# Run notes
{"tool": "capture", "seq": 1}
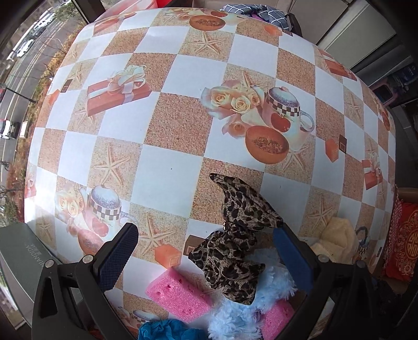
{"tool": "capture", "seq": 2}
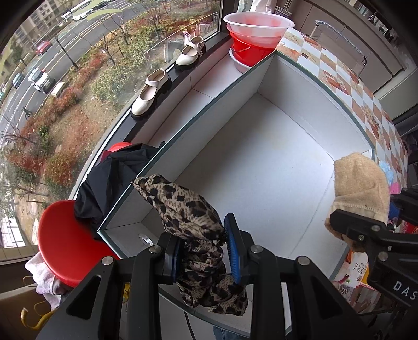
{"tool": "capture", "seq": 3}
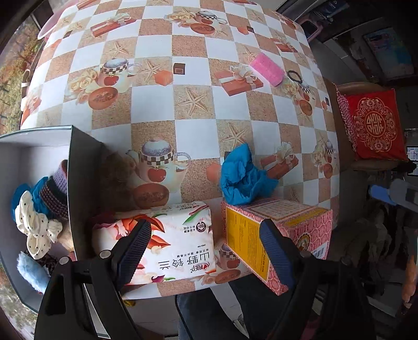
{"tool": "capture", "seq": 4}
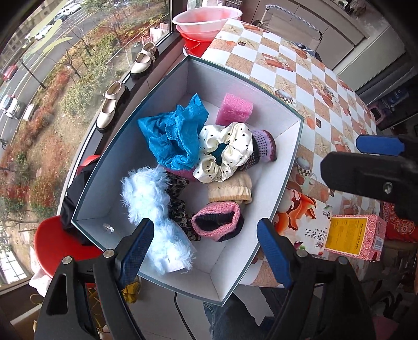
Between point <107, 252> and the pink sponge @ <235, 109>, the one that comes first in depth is point <107, 252>.
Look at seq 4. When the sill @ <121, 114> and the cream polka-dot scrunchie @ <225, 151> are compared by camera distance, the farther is the sill.
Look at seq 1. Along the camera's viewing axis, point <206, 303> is 14 centimeters out.
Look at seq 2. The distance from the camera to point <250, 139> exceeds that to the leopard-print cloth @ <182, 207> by 14 centimeters.
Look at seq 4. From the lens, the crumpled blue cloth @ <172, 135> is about 17 centimeters away.
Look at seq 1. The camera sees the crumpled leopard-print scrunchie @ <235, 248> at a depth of 11 centimeters.
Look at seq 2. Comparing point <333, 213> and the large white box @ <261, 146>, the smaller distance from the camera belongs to point <333, 213>.
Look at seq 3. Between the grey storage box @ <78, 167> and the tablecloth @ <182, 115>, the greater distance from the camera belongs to the tablecloth.
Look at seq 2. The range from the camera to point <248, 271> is 7 centimeters.
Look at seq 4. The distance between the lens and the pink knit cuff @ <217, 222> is 20 centimeters.
